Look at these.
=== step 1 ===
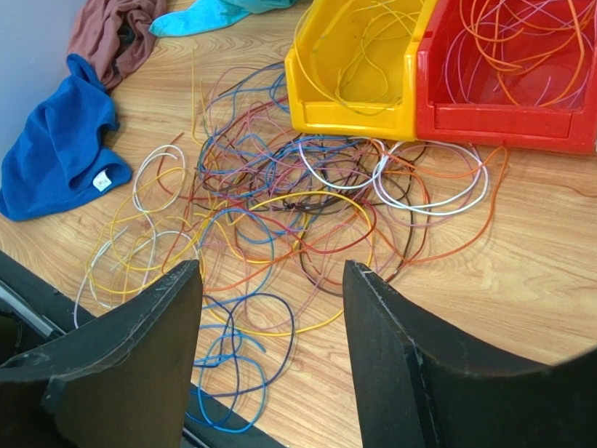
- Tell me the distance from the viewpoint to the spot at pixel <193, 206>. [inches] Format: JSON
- {"value_in": 20.2}
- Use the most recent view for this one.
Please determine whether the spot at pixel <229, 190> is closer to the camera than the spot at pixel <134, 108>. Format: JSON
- {"value": true}
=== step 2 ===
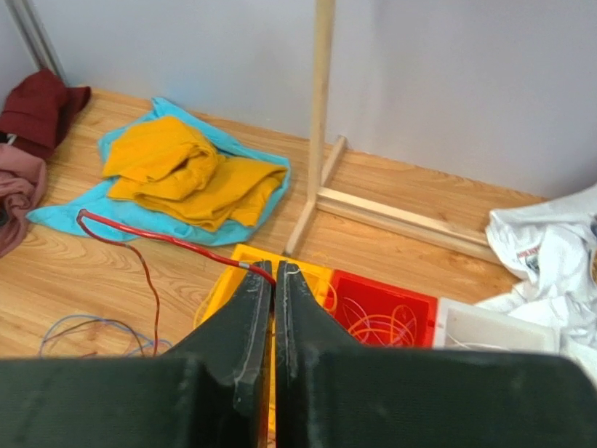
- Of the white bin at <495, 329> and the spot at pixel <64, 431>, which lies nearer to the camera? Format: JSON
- {"value": "spot at pixel <64, 431>"}
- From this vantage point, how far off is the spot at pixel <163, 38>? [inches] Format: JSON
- {"value_in": 28.5}
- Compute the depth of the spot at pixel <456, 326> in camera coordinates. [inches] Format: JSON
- {"value_in": 20.2}
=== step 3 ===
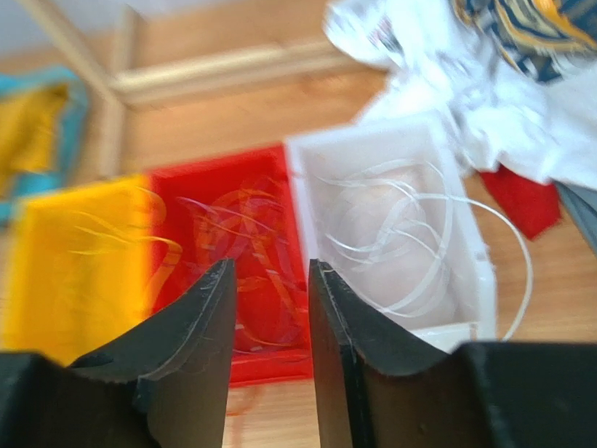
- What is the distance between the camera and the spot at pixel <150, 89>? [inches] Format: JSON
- {"value_in": 19.4}
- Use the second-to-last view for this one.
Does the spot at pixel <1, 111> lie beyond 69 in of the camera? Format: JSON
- {"value": false}
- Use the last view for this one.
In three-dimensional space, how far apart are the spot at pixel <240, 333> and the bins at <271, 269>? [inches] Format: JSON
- {"value_in": 2.4}
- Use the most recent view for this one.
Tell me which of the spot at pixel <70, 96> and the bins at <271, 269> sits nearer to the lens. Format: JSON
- {"value": "bins at <271, 269>"}
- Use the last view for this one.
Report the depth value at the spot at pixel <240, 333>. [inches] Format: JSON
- {"value_in": 15.4}
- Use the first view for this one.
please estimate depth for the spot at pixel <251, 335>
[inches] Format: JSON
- {"value_in": 15.9}
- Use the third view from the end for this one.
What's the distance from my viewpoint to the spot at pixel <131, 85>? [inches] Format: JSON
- {"value_in": 27.3}
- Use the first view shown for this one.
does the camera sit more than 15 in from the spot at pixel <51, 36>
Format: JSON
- {"value": true}
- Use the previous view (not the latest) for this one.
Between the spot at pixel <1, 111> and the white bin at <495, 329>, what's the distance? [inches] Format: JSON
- {"value_in": 33.0}
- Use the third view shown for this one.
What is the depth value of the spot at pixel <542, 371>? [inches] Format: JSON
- {"value_in": 1.3}
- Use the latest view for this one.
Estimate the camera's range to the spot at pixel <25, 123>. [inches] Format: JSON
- {"value_in": 18.1}
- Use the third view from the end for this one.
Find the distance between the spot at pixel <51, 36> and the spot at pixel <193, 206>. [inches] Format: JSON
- {"value_in": 19.5}
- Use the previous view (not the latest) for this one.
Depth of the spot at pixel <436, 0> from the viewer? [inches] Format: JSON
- {"value_in": 21.7}
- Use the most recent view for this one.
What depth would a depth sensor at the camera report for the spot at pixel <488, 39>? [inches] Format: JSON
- {"value_in": 15.3}
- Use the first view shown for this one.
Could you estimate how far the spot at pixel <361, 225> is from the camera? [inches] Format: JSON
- {"value_in": 15.8}
